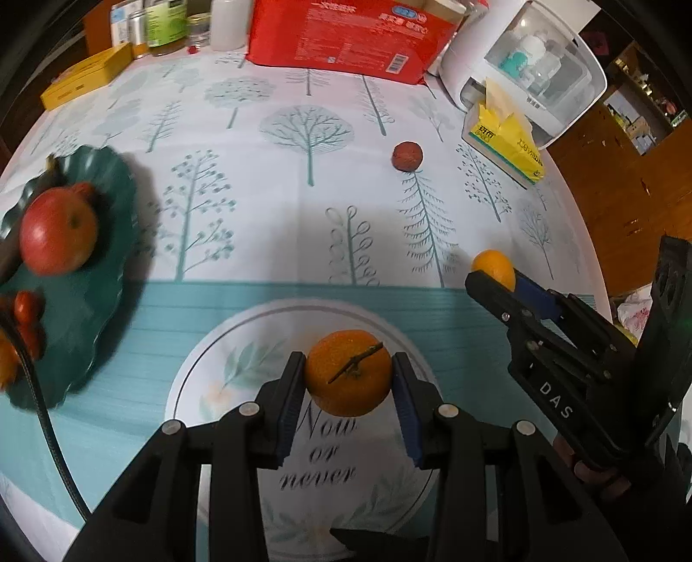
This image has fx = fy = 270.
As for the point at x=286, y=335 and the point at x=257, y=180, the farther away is the point at x=257, y=180.
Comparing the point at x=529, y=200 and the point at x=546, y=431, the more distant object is the point at x=529, y=200.
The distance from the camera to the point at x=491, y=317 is 22.5 cm.
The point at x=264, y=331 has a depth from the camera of 16.7 cm.
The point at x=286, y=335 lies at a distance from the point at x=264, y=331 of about 1.5 cm.
